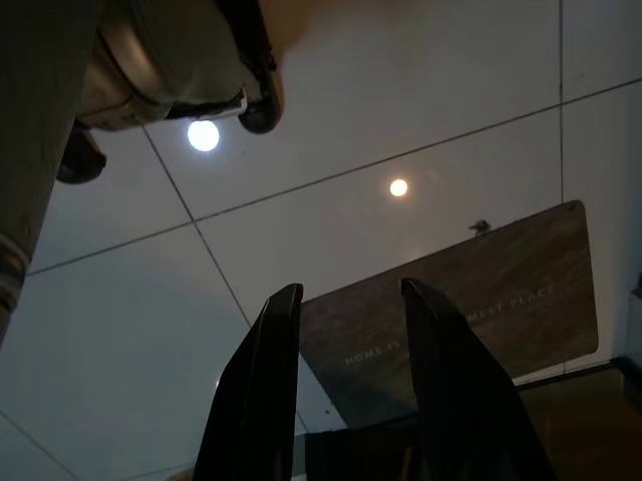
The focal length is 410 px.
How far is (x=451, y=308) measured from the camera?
9.1 cm

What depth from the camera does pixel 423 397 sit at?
0.09m

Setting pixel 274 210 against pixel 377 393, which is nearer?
pixel 274 210

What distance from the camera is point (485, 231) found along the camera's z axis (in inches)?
28.13

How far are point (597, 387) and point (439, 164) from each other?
668 mm

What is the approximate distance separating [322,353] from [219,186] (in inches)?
15.68

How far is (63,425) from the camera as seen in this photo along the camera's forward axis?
889 millimetres

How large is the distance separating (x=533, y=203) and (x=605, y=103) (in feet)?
0.59

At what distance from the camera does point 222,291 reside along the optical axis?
74.6 centimetres

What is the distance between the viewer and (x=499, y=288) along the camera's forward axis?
77.1 cm

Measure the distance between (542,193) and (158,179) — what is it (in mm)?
631

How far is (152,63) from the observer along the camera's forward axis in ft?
0.63

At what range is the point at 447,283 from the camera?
0.76m

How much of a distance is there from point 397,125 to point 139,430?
84.5cm

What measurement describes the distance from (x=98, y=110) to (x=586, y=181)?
2.405ft

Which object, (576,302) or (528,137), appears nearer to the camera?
(528,137)

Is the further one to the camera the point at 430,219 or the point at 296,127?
the point at 430,219

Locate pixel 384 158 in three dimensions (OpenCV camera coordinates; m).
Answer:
(0.100, -0.122, 0.644)

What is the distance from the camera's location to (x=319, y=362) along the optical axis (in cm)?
83.6

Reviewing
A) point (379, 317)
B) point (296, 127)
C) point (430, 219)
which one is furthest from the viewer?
point (379, 317)

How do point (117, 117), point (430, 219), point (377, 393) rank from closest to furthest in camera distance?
point (117, 117) → point (430, 219) → point (377, 393)

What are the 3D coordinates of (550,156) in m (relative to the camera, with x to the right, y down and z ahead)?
(0.371, -0.128, 0.656)

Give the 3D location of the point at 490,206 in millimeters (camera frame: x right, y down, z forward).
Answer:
(288, -49, 692)
